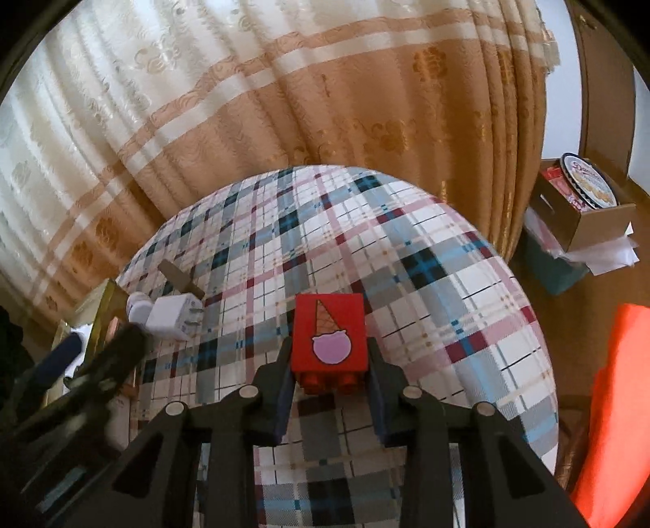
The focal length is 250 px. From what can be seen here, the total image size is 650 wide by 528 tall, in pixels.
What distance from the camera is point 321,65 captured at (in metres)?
0.306

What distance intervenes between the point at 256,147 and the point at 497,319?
0.372m

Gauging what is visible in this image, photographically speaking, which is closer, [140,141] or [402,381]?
[402,381]

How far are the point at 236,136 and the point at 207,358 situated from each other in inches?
12.67

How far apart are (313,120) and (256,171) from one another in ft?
0.410

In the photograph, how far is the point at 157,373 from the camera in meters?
0.175

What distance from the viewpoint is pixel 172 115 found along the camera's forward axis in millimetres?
273

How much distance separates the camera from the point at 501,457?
45mm

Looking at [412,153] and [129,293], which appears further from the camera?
[412,153]

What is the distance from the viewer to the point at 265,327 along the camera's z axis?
0.164 metres

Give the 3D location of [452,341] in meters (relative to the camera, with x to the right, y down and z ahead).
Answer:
(0.061, 0.030, 0.109)

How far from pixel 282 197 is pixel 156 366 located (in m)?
0.215

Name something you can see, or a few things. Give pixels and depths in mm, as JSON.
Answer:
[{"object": "plaid tablecloth", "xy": [447, 284], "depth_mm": 128}, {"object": "red toy block", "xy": [330, 331], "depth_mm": 104}]

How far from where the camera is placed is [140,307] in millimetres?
193

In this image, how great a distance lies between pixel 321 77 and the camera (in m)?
0.302

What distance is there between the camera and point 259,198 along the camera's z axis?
0.275 metres

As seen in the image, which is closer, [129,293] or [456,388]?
[456,388]

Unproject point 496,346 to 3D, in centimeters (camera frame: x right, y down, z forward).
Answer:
(8.1, 3.2, 9.7)
